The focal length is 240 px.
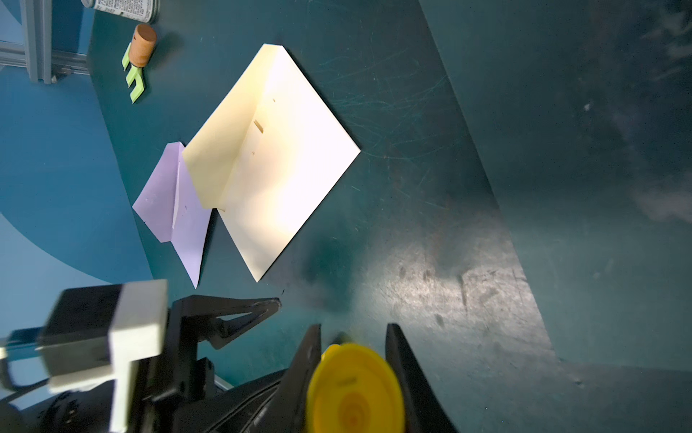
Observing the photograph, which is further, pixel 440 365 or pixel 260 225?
pixel 260 225

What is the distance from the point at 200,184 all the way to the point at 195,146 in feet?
0.19

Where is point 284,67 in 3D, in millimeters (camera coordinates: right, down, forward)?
(-54, -109, 209)

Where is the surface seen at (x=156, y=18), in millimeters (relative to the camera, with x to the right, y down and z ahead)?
(-263, -236, 334)

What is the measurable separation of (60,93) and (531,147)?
0.90 metres

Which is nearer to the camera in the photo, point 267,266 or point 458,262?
point 458,262

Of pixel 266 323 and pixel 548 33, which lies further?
pixel 266 323

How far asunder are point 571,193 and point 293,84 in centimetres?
20.0

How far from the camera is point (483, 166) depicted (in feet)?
0.45

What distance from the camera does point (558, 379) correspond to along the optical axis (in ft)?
0.44

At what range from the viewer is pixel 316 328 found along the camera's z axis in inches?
3.70

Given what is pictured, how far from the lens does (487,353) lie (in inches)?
6.10

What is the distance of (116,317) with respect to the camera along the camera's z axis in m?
0.13

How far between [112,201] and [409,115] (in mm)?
753

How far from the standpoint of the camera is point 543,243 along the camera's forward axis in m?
0.13

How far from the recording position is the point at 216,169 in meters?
0.27

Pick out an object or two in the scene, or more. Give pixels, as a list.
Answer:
- glue stick (354, 389)

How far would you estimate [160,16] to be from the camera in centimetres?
32.6
